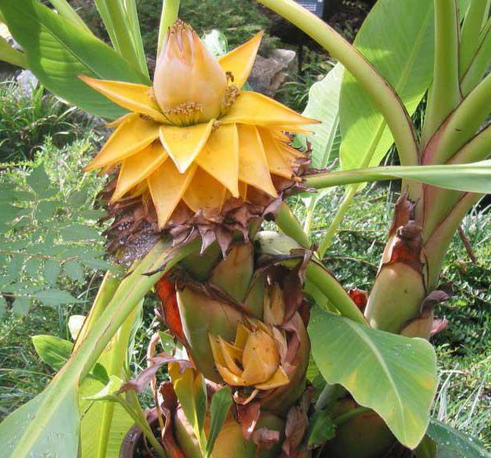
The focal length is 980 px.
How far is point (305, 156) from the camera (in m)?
0.969
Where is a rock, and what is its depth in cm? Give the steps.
Pixel: (271, 71)
Opposite edges: (254, 90), (290, 50)
Apparent size = sqrt((290 - 254)^2 + (90 - 50)^2) = 54 px
Actual size ≈ 21.7 cm
Depth = focal length * actual size / apparent size = 980 * 21.7 / 54 = 393.8 cm
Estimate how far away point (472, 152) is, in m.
1.053
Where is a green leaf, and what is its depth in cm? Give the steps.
Pixel: (378, 371)
Opposite edges: (312, 316), (429, 413)
Apparent size = sqrt((429 - 312)^2 + (413 - 316)^2) = 152 px
Actual size ≈ 14.8 cm
Depth = focal length * actual size / apparent size = 980 * 14.8 / 152 = 95.4 cm
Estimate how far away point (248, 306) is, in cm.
100.0
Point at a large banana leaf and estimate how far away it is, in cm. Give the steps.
Pixel: (324, 130)
Opposite edges: (308, 233), (338, 63)
Apparent size = sqrt((338 - 308)^2 + (233 - 63)^2) = 173 px
Actual size ≈ 24.6 cm
Depth = focal length * actual size / apparent size = 980 * 24.6 / 173 = 139.4 cm
